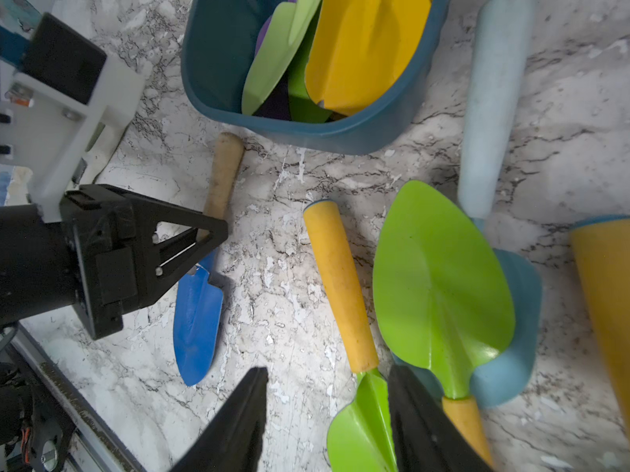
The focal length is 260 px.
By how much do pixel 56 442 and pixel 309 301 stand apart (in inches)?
13.93

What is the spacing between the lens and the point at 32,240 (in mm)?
129

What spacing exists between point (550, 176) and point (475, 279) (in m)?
0.069

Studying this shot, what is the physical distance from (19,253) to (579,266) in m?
0.266

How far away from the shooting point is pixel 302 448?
19.2cm

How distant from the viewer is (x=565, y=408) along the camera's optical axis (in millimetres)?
133

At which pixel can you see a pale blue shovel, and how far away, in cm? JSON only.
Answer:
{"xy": [494, 102], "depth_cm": 12.8}

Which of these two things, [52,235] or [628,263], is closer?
[628,263]

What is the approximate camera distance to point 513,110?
5.10 inches

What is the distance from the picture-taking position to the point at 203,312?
232 mm

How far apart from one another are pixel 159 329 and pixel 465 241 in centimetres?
28.0

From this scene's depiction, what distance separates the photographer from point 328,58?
16.1 cm

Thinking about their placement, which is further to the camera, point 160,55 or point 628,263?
point 160,55

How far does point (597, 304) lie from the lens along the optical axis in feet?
0.382

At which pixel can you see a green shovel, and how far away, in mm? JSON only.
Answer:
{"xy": [362, 429], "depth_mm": 144}

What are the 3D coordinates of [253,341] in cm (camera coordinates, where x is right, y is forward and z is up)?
(-5.0, 21.7, -8.0)

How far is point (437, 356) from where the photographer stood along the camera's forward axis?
148mm

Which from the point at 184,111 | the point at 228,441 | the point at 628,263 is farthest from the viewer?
the point at 184,111

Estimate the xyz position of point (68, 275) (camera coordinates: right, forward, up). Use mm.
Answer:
(-125, 137, -19)
